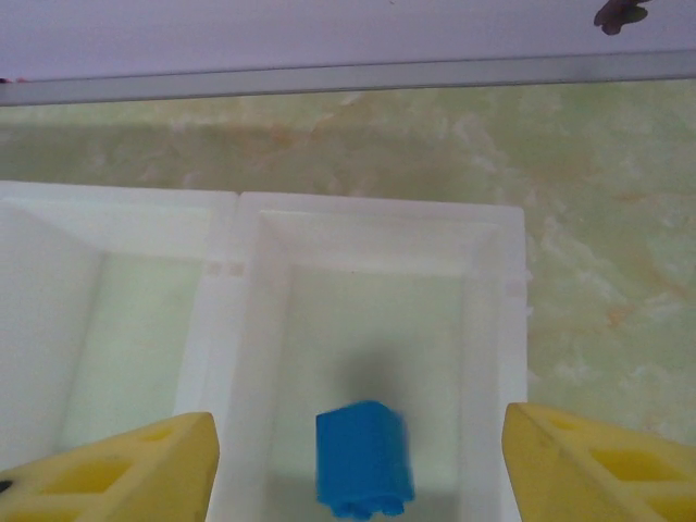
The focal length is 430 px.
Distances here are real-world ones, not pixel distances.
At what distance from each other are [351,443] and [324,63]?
0.861 feet

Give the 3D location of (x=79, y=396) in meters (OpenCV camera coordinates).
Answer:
(-0.155, 0.077, 0.240)

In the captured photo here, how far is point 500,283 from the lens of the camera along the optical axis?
16.7 cm

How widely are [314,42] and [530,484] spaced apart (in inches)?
11.82

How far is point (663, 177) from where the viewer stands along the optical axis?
0.255 meters

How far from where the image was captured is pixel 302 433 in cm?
22.5

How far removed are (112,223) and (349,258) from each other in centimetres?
11.9

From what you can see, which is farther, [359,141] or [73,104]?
[73,104]

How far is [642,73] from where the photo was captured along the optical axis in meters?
0.284

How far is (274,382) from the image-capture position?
222 millimetres

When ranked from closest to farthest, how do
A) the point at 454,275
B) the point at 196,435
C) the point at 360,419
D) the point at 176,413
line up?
the point at 196,435 → the point at 176,413 → the point at 360,419 → the point at 454,275

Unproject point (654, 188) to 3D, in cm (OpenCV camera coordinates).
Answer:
(18.3, -4.4, 25.3)

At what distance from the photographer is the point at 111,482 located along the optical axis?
70 millimetres

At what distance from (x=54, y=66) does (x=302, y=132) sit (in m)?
0.210

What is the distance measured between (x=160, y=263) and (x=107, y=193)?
0.075 metres

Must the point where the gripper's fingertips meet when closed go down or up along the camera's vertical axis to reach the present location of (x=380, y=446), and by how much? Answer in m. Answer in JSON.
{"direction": "down", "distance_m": 0.046}

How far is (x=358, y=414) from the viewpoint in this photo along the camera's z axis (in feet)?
0.634

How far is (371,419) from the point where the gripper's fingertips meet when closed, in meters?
0.105

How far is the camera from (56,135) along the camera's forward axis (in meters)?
0.299

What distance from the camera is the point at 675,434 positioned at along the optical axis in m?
0.214

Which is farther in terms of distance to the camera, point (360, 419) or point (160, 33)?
point (160, 33)

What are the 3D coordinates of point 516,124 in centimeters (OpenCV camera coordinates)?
(10.7, -8.9, 27.3)

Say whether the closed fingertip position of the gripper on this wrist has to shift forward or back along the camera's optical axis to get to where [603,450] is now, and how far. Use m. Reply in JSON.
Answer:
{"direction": "back", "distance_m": 0.024}

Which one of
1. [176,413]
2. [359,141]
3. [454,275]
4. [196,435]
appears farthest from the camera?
[359,141]

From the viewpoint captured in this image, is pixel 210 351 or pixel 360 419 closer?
pixel 210 351

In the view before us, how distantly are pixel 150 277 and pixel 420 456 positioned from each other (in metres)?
0.186

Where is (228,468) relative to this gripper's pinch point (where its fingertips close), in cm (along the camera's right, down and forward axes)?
(-4.9, 4.3, 6.9)
